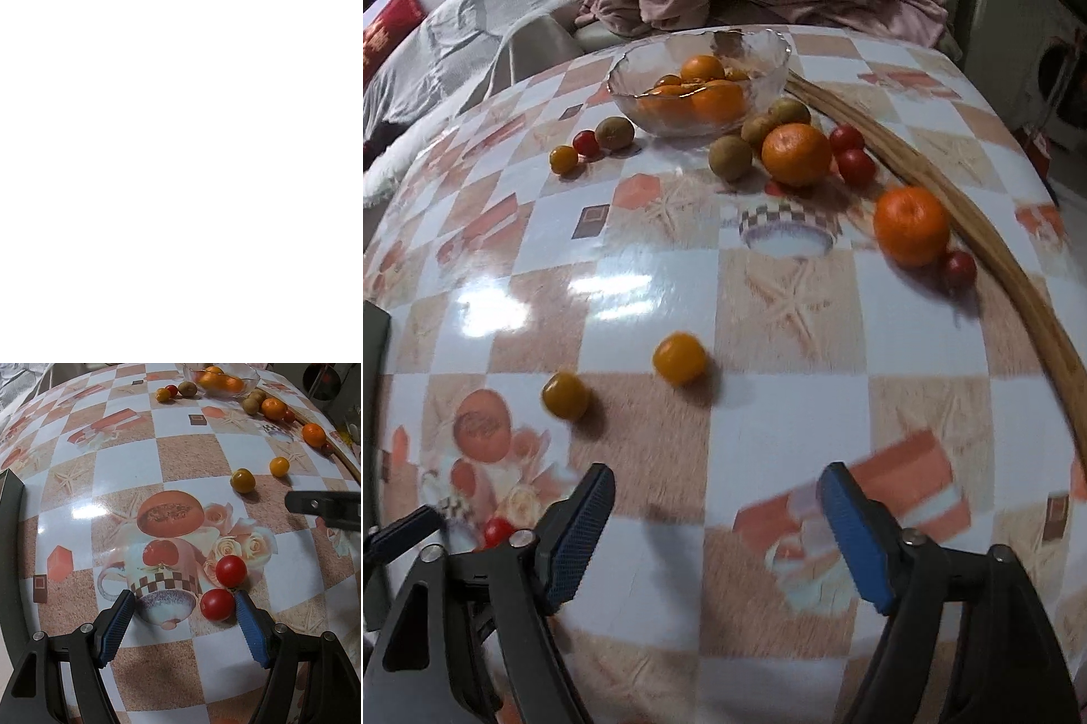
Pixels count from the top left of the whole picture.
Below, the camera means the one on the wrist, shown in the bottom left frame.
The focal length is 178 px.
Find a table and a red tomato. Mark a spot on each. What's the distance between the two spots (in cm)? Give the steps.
Table: at (130, 470), depth ≈ 15.1 cm
Red tomato: at (217, 605), depth ≈ 10.7 cm
Gap across the image ≈ 13.0 cm
Depth gap = 15.1 − 10.7 = 4.4 cm
Total distance = √(gap across the image² + depth gap²) = √(13.0² + 4.4²) = 13.7 cm
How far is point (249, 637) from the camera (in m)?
0.08
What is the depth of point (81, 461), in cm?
15.4
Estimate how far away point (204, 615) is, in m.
0.11
